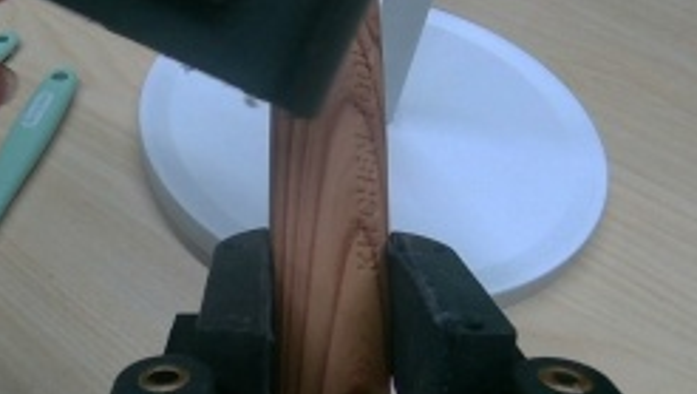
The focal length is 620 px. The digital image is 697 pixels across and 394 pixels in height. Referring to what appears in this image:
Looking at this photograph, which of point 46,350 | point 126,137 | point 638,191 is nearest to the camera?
point 46,350

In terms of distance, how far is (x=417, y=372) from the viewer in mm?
75

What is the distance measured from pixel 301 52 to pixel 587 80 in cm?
31.4

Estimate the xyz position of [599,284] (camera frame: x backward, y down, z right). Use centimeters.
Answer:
(-25.3, 3.5, 9.8)

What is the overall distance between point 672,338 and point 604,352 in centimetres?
3.1

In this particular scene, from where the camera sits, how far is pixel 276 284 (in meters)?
0.08

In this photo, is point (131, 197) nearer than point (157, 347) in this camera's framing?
No

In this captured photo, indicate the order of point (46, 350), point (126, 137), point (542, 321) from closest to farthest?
point (46, 350), point (542, 321), point (126, 137)

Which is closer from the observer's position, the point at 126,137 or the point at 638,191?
the point at 126,137

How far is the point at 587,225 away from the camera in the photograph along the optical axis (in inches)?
10.16

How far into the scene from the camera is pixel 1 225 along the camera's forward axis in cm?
22.0

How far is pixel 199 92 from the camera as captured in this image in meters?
0.28

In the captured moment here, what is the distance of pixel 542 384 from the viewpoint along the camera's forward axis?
6.8 centimetres

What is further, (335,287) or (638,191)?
(638,191)

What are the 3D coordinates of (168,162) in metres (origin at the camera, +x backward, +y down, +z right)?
(-0.242, -0.014, -0.072)

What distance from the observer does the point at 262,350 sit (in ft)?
0.21

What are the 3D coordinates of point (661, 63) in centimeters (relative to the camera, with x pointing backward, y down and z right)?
(-38.1, -7.5, 17.7)

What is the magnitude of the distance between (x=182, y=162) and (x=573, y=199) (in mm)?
162

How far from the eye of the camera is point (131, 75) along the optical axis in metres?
0.29

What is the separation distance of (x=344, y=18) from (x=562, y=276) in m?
0.21

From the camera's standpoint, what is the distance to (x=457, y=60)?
1.074 ft

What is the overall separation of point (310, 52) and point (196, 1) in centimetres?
1.5

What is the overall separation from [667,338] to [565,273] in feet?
0.14
